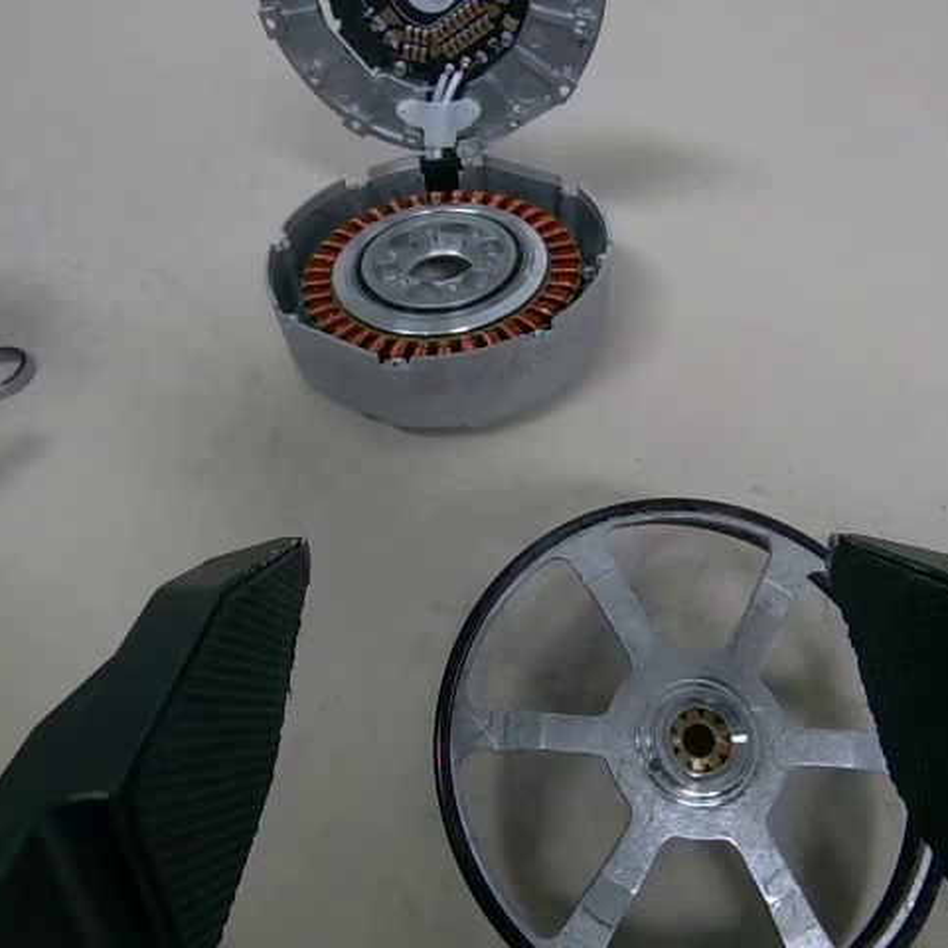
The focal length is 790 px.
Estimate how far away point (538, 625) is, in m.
0.170
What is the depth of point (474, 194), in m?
0.239
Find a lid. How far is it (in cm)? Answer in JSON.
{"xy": [429, 78], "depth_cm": 22.6}
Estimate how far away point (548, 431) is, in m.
0.206
